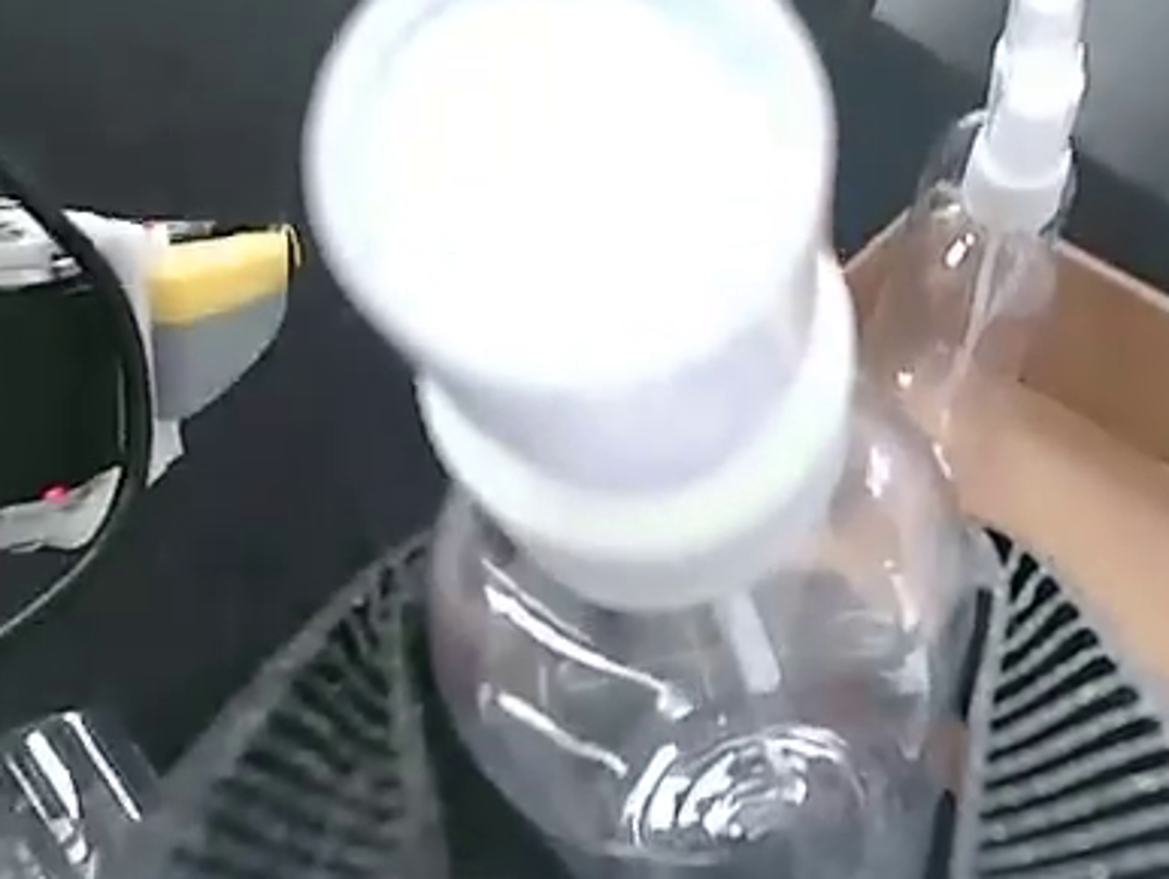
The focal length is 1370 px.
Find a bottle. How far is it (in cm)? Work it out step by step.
Location: (970, 274)
Endpoints: (922, 186), (1056, 235)
Size in pixels = √((1056 − 922)² + (235 − 186)²) = 143 px
Real size ≈ 3.6 cm
Distance = focal length × real size ÷ size in pixels = 1370 × 3.6 ÷ 143 = 34.5 cm
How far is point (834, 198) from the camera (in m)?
0.46
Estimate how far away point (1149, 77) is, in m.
0.74
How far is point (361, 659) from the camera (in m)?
0.10
